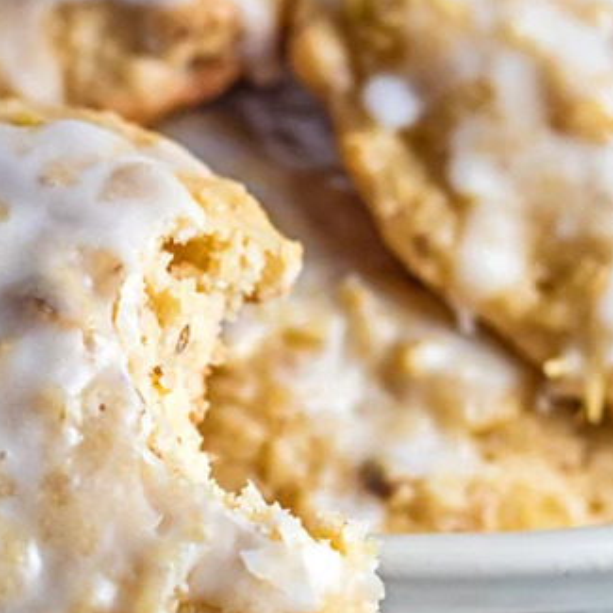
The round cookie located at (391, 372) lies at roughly 256 millimetres from the camera.
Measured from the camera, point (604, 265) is 249 millimetres away.
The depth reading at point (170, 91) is 265 millimetres.
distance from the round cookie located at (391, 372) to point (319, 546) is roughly 43 millimetres
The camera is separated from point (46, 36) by 266 millimetres.
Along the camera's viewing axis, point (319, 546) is 217 millimetres out.
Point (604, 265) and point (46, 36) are 60 millimetres apart.
